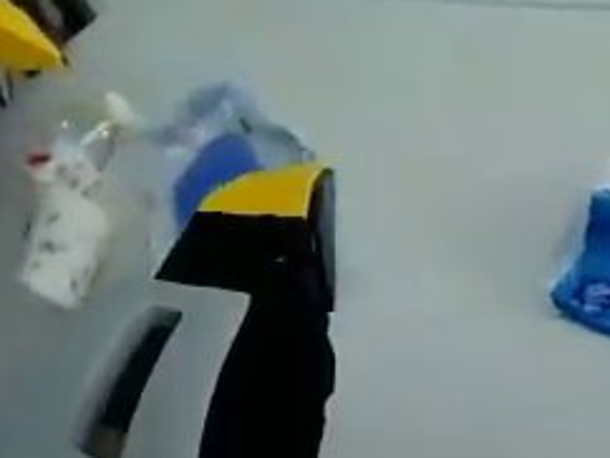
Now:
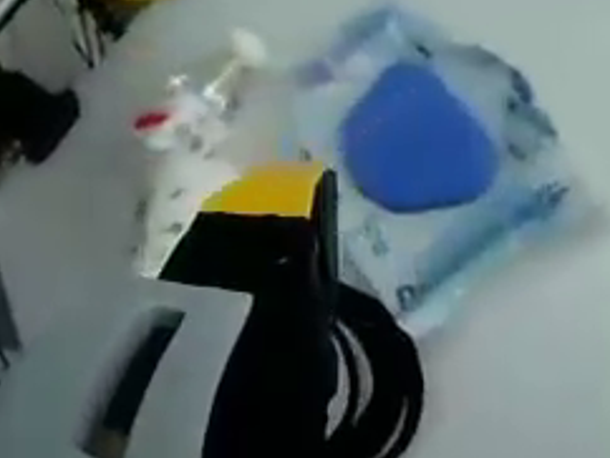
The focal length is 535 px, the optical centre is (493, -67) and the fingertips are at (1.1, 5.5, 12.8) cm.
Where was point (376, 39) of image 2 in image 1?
[213, 112]
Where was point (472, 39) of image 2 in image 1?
[282, 120]
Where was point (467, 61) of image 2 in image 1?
[274, 139]
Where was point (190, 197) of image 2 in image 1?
[67, 226]
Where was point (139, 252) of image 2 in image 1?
[22, 261]
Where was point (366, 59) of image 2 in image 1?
[203, 128]
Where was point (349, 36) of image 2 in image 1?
[192, 107]
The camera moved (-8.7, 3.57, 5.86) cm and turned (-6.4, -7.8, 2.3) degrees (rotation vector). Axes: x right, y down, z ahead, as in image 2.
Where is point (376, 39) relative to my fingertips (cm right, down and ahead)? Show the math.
In image 1: (213, 112)
Lens distortion: too large to triangulate
Estimated depth ≈ 33.9 cm
Right of the camera ≈ -7.7 cm
Down from the camera ≈ 6.9 cm
From the fingertips = (right, down, depth) - fingertips = (-7.7, 6.9, 33.9) - (1.1, 5.5, 12.8) = (-8.8, 1.4, 21.1) cm
Between the fingers? no
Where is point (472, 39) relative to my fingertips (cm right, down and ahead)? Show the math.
In image 1: (282, 120)
Lens distortion: too large to triangulate
Estimated depth ≈ 33.3 cm
Right of the camera = (x - centre x) * depth / focal length = (472 - 493) * 33.3 / 535 = -1.3 cm
Down from the camera = (y - centre y) * depth / focal length = (39 - (-67)) * 33.3 / 535 = 6.6 cm
From the fingertips = (right, down, depth) - fingertips = (-1.3, 6.6, 33.3) - (1.1, 5.5, 12.8) = (-2.4, 1.1, 20.5) cm
Between the fingers? no
